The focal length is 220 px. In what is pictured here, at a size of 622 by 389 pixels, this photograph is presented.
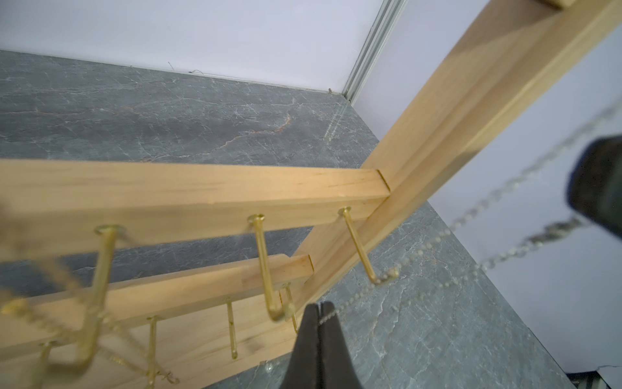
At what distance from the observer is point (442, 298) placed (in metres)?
0.32

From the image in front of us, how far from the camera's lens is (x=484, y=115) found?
74mm

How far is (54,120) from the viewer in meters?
0.26

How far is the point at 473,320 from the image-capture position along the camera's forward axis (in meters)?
0.32

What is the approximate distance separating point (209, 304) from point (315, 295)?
74 millimetres

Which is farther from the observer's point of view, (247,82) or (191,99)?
(247,82)

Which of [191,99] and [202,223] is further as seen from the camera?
[191,99]

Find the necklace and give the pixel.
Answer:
[420,251]

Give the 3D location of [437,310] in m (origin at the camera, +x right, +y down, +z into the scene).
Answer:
(0.171, 0.154, 0.303)

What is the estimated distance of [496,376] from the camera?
0.28 m

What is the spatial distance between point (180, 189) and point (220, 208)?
0.042 feet

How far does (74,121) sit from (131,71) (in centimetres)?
13.6

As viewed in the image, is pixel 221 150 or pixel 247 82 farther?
pixel 247 82

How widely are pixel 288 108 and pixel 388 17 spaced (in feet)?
1.11

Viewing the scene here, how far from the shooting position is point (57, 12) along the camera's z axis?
12.38 inches

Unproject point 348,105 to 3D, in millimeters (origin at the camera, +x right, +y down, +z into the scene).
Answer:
(95, -221, 598)

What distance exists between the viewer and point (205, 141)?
0.33m

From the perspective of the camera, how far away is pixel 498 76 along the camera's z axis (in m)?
0.07
